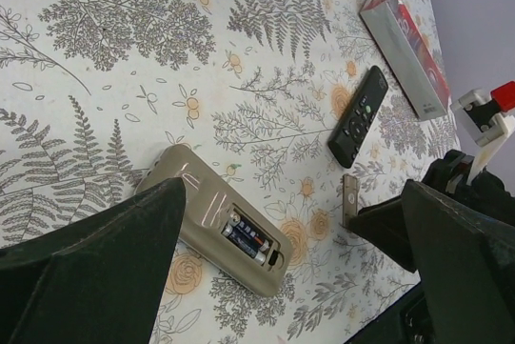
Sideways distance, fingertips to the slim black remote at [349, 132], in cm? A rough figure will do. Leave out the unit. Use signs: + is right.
+6
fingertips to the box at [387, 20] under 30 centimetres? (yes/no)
No
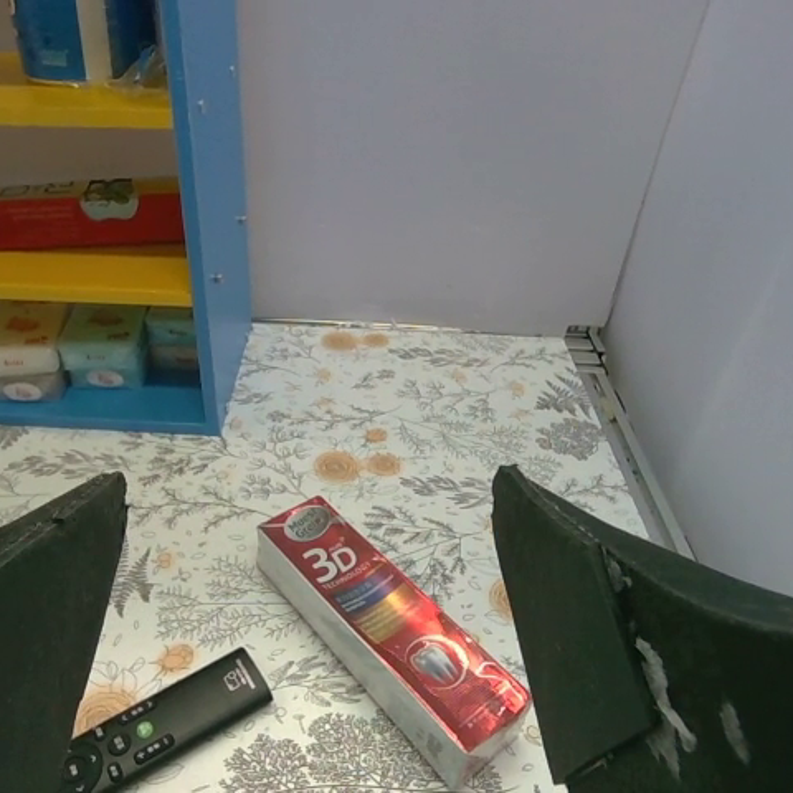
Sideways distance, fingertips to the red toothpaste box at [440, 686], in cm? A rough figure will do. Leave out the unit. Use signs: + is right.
+7
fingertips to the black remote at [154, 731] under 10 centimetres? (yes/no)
No
